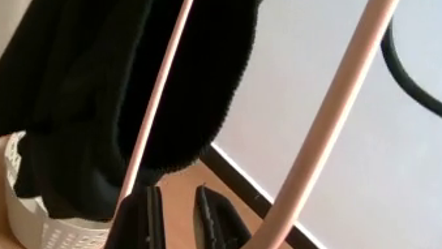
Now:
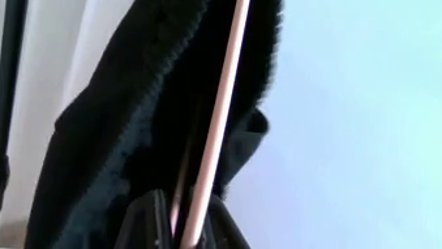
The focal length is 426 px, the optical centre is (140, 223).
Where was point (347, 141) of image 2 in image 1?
[332, 26]
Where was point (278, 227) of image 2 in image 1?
[251, 119]
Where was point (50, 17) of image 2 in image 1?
out of view
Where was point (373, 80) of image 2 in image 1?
out of view
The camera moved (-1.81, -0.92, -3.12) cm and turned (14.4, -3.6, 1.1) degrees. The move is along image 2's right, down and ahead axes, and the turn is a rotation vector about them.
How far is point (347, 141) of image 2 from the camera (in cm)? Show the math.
Same point in image 1: (332, 26)
Lens distortion: small
Without the rotation = (332, 26) rotated by (-14.4, 3.6, -1.1) degrees = (346, 137)
Disparity in y = 137 − 141 = -4 px, too small to triangulate
Depth ≈ 119.1 cm
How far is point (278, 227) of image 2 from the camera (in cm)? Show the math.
Same point in image 1: (251, 119)
Lens distortion: small
Without the rotation = (251, 119) rotated by (-14.4, 3.6, -1.1) degrees = (275, 225)
Disparity in x = 275 − 278 = -3 px, too small to triangulate
Depth ≈ 145.9 cm
